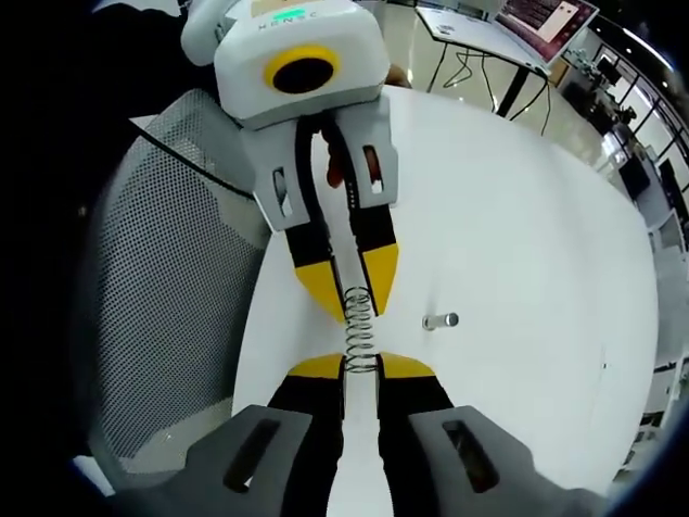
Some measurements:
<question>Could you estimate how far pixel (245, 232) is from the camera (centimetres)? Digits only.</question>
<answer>25.5</answer>
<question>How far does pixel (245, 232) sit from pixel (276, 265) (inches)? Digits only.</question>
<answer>2.3</answer>
